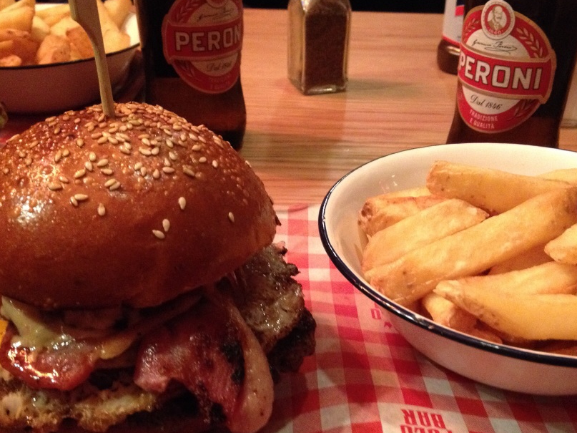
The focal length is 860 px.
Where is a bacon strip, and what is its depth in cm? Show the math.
Location: (197, 357)
Endpoints: (154, 392), (242, 319)
Apparent span = sqrt((242 - 154)^2 + (392 - 319)^2) = 114 px
Actual span ≈ 3.9 cm
Depth = focal length * actual span / apparent span = 860 * 3.9 / 114 = 29.4 cm
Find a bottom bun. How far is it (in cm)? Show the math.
Location: (143, 428)
Endpoints: (56, 432), (209, 425)
Apparent span = sqrt((209 - 56)^2 + (432 - 425)^2) = 153 px
Actual span ≈ 5.2 cm
Depth = focal length * actual span / apparent span = 860 * 5.2 / 153 = 29.2 cm
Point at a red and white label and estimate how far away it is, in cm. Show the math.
Location: (502, 67)
Endpoints: (500, 130), (505, 1)
Apparent span = sqrt((505 - 500)^2 + (130 - 1)^2) = 129 px
Actual span ≈ 6.3 cm
Depth = focal length * actual span / apparent span = 860 * 6.3 / 129 = 42.0 cm
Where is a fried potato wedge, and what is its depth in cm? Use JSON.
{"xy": [490, 241], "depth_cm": 30.7}
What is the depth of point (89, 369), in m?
0.283
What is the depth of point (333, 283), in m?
0.392
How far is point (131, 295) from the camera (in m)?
0.285
